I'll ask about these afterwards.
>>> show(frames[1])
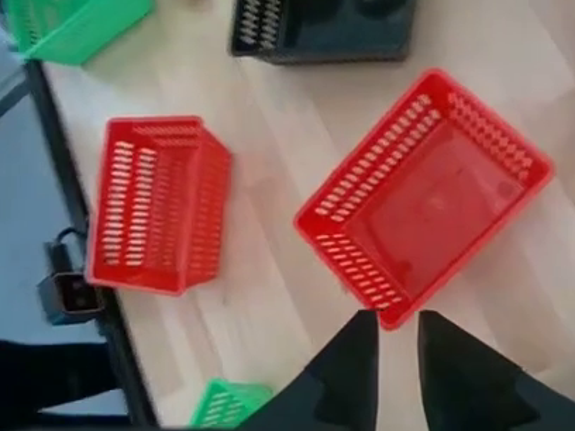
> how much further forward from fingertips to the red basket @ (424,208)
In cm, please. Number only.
26.0
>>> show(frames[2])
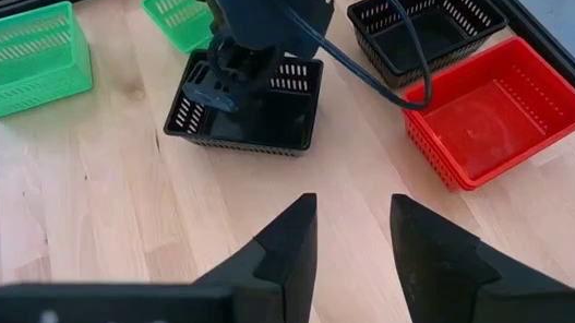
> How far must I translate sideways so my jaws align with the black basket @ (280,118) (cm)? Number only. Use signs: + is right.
-5.4
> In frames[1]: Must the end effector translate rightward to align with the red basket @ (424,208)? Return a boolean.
True
